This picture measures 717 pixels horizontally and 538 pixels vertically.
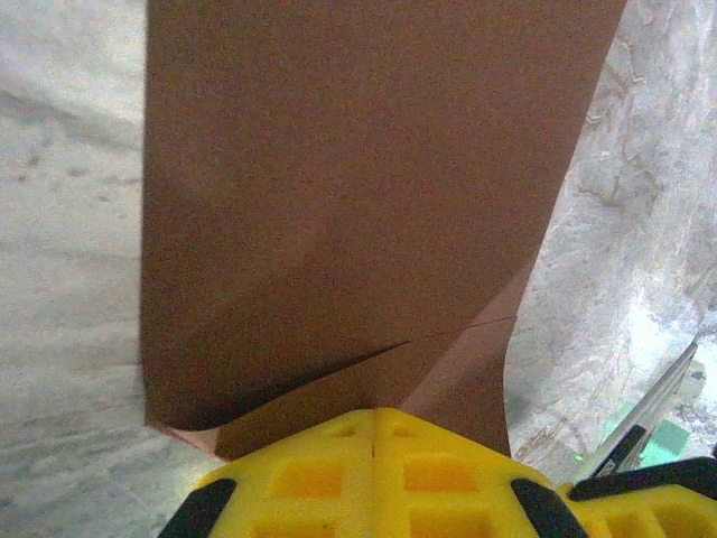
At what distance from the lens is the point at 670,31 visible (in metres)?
0.13

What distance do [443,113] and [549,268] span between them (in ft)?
0.25

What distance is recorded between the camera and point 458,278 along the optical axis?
9.6 centimetres

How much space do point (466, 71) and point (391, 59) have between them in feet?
0.06

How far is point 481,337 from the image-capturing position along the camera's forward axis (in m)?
0.11

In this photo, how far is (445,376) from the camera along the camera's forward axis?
4.17 inches

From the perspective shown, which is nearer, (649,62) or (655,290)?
(649,62)

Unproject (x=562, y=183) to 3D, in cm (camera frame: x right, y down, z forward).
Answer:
(5.3, -2.3, 11.6)

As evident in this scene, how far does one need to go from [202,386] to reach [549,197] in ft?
0.31

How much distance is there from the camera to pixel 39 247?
0.139 ft

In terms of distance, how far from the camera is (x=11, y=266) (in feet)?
0.14

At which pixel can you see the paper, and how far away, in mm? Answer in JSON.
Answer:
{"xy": [359, 202], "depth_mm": 69}

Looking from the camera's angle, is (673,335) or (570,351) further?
(673,335)

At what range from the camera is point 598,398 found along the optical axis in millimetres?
249

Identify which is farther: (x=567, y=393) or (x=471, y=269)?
(x=567, y=393)

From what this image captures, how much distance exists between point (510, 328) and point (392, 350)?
0.05m

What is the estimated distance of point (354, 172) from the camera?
0.217ft

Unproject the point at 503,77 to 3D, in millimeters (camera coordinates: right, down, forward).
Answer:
(26, -36, 82)
